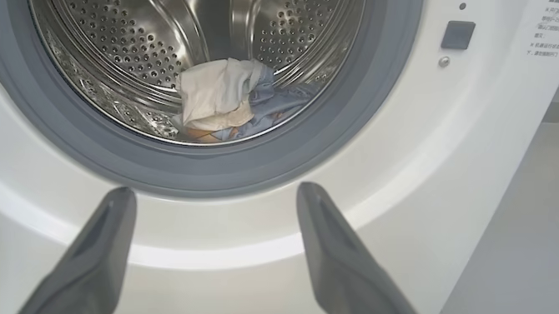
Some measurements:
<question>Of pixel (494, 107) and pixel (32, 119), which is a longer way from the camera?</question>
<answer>It would be pixel (494, 107).</answer>
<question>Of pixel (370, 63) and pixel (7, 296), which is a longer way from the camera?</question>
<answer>It would be pixel (7, 296).</answer>
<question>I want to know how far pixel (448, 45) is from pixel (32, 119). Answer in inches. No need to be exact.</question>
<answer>About 13 in apart.</answer>
